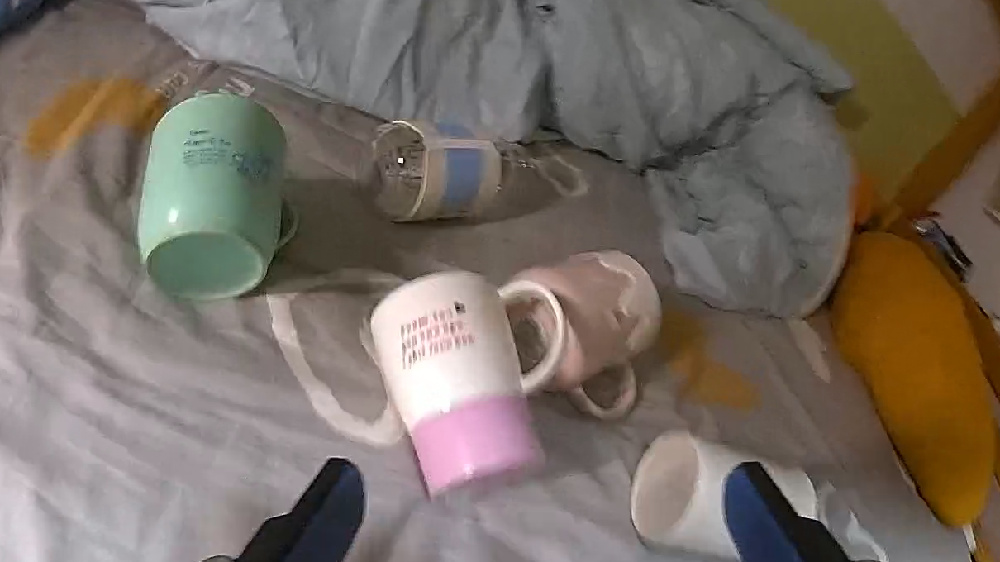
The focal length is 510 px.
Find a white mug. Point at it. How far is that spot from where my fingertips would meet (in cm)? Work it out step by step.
Where the fingertips would meet: pixel (538, 458), depth ≈ 13.1 cm
White mug: pixel (444, 346), depth ≈ 25.0 cm
Ahead = object depth − fingertip depth = 25.0 − 13.1 = 11.9 cm
Right of the fingertips ≈ -4.7 cm
Down from the fingertips ≈ -2.5 cm
Total distance = √(ahead² + right² + down²) = √(11.9² + (-4.7)² + (-2.5)²) = 13.0 cm
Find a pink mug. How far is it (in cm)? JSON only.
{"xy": [609, 302], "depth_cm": 32.7}
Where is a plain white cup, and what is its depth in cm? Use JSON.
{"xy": [683, 473], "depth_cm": 29.1}
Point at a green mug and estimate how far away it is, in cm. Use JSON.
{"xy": [214, 216], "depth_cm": 20.4}
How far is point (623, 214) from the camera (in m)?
0.59
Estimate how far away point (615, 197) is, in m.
0.60
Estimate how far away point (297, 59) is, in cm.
37.0
